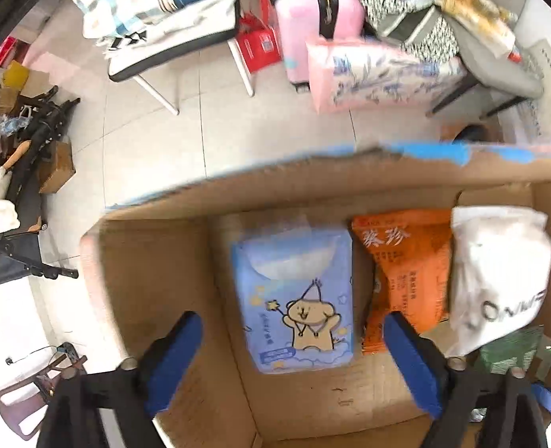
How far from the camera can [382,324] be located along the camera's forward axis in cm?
15.0

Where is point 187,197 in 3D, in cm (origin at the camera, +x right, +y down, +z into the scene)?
(-3.2, -1.0, 8.3)

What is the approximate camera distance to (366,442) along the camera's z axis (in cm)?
15.7

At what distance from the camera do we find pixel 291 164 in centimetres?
6.5

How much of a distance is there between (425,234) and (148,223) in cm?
16.5

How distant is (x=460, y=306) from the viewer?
0.434ft

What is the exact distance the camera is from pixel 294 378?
18.3 cm

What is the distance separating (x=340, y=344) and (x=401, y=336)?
0.069m

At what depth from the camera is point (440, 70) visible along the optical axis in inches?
19.88

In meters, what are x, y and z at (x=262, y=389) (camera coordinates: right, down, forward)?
(-0.015, 0.149, 0.185)

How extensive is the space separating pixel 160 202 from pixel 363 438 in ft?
0.892

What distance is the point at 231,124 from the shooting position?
3.007ft

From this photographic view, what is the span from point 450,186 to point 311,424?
0.845 ft

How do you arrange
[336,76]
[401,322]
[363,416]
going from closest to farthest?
[401,322] → [363,416] → [336,76]

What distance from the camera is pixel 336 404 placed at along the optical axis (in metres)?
0.179

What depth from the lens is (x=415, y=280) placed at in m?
0.132

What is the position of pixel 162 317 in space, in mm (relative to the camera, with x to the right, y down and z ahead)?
(-60, 47, 111)

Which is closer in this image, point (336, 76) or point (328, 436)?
point (328, 436)

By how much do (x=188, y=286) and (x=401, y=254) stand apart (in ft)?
0.444

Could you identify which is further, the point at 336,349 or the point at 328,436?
the point at 328,436

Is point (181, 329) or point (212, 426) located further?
point (212, 426)

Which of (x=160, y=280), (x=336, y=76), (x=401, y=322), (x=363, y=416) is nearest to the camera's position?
(x=401, y=322)

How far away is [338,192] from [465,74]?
0.783 metres
